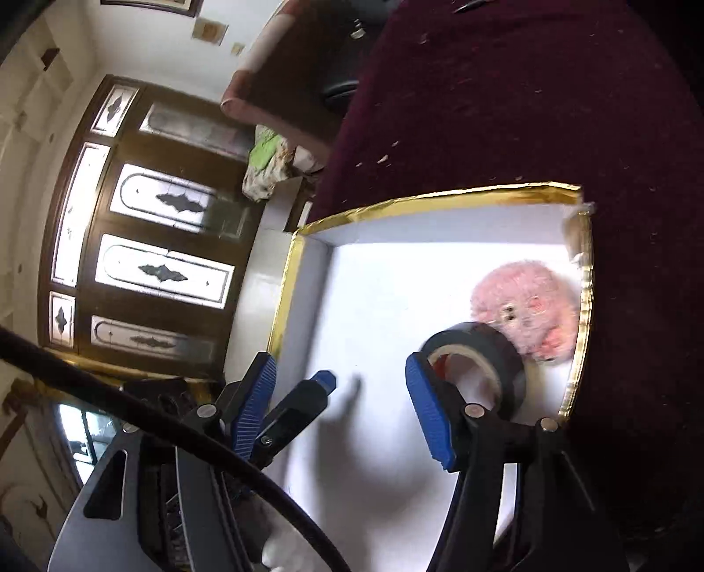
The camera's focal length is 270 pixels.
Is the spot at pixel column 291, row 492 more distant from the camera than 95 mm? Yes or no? Yes
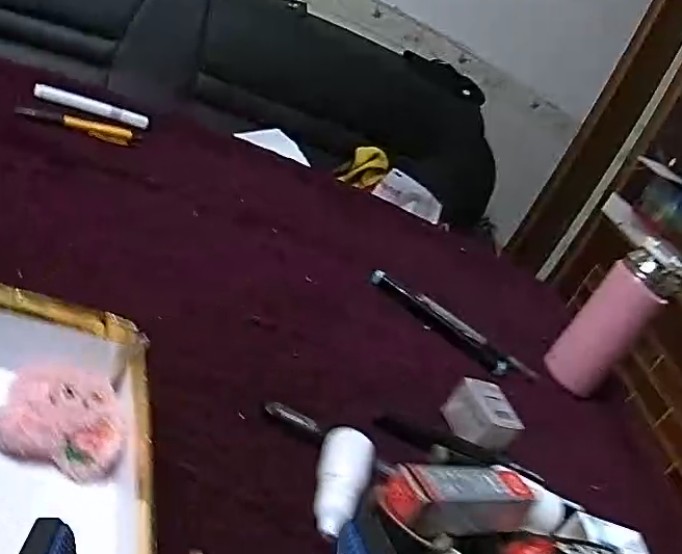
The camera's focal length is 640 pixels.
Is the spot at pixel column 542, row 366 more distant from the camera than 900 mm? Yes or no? No
